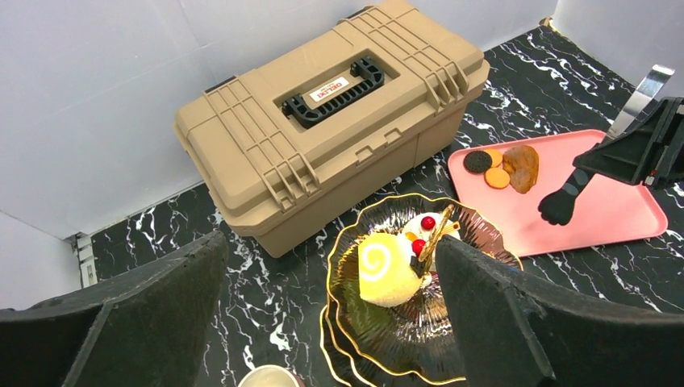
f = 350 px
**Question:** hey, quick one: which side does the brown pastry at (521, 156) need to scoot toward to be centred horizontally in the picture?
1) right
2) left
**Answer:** 2) left

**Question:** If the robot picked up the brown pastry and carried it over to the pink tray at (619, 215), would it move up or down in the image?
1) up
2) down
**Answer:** 2) down

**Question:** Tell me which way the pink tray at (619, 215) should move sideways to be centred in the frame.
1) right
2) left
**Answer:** 2) left

